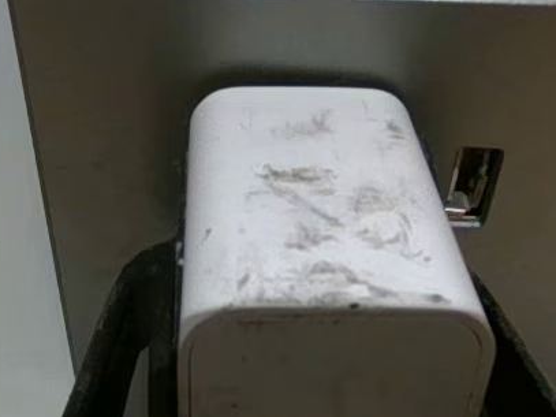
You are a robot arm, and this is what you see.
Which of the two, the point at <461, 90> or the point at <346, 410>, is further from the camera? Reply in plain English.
Probably the point at <461, 90>.
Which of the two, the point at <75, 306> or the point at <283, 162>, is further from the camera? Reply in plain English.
Probably the point at <75, 306>.
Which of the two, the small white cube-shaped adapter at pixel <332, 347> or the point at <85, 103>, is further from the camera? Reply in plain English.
Probably the point at <85, 103>.
